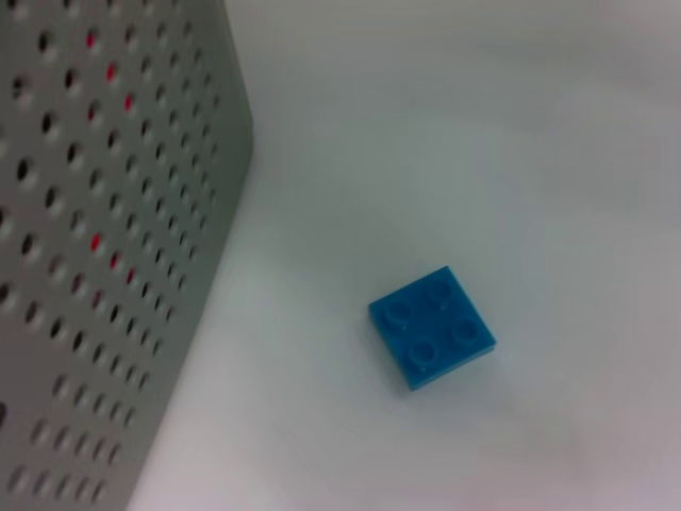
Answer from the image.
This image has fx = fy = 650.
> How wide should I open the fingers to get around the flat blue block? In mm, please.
32
